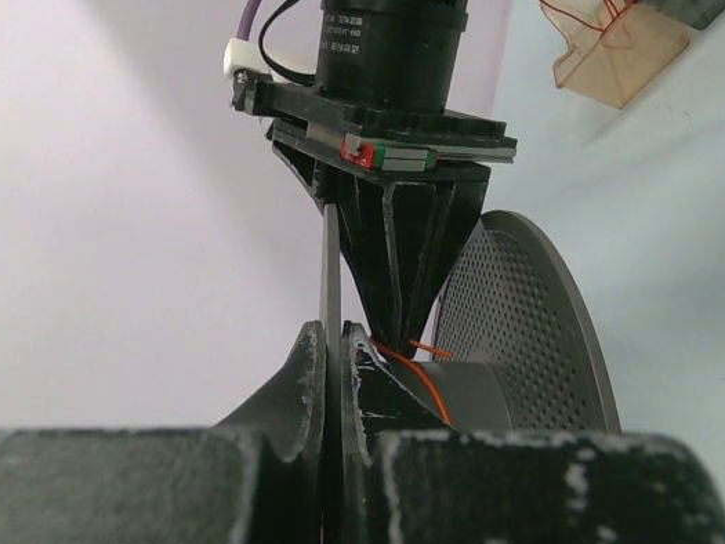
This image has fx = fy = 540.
In this photo, of the surface at [119, 245] and the surface at [598, 220], the one closer to the camera is the surface at [598, 220].
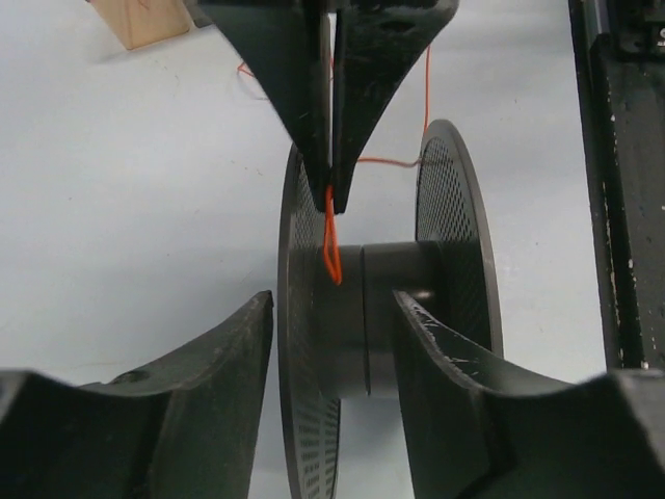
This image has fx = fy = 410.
In this photo, of the surface at [122, 369] and the surface at [453, 313], the one closer to the camera is the surface at [453, 313].
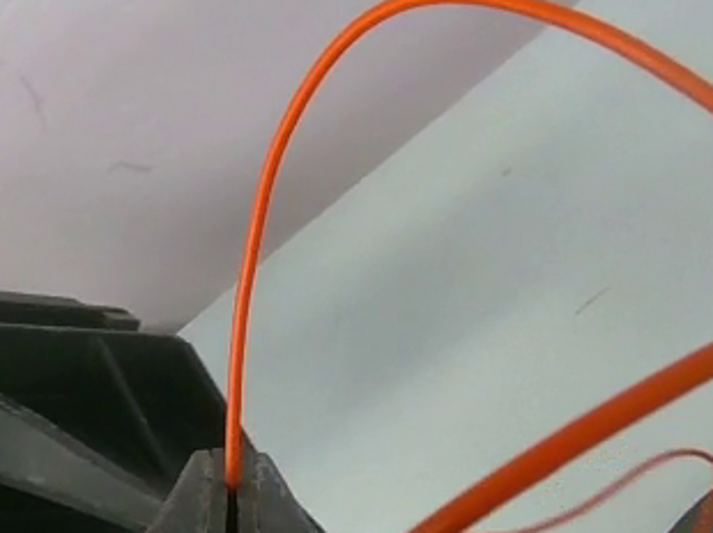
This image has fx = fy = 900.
In this photo, of the surface at [629, 318] and the surface at [353, 51], the one closer to the camera is the surface at [629, 318].
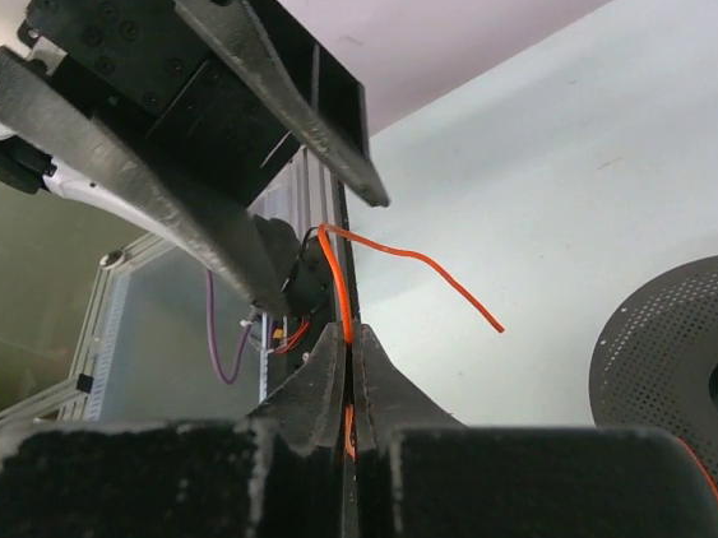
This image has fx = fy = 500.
In this photo, of the surface at [476, 344] and the surface at [342, 103], the one closer to the camera is the surface at [342, 103].
